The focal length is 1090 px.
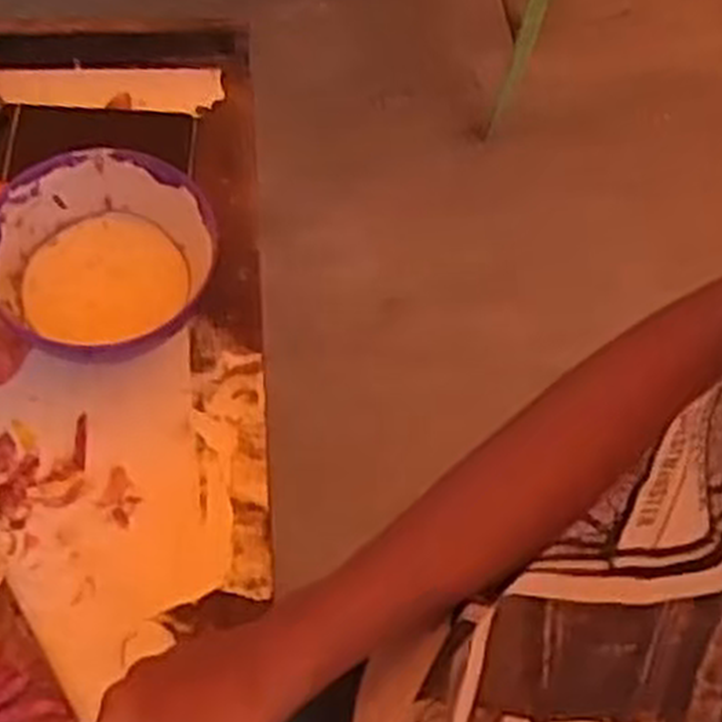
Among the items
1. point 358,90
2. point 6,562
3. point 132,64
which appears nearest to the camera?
point 6,562

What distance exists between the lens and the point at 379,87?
1.866 metres

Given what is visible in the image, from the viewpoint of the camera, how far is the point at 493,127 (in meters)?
1.811

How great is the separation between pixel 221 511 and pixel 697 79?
1.488 meters

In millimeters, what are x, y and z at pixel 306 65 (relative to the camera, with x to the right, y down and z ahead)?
(-94, -511, 1847)

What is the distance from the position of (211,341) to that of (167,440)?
0.076m

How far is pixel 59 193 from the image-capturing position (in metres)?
0.727

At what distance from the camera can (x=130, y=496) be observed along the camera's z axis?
2.257 ft

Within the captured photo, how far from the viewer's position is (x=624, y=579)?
367 millimetres

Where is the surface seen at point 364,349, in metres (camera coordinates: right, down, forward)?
(0.004, -0.019, 1.577)

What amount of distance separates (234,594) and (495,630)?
310mm

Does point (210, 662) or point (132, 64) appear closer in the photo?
point (210, 662)

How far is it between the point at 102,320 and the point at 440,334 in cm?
93.2

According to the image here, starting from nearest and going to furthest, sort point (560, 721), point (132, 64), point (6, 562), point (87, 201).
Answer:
point (560, 721)
point (6, 562)
point (87, 201)
point (132, 64)

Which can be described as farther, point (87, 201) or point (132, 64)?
point (132, 64)

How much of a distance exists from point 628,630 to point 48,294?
486 millimetres

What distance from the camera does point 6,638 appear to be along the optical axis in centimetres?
62.7

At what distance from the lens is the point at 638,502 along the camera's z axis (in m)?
0.377

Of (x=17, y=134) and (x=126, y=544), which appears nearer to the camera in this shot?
(x=126, y=544)

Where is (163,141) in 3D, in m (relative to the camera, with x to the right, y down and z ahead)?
(-0.153, -0.170, 0.827)

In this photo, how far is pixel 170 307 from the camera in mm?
746

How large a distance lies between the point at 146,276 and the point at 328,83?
3.979 feet

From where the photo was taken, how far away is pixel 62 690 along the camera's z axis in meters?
0.627
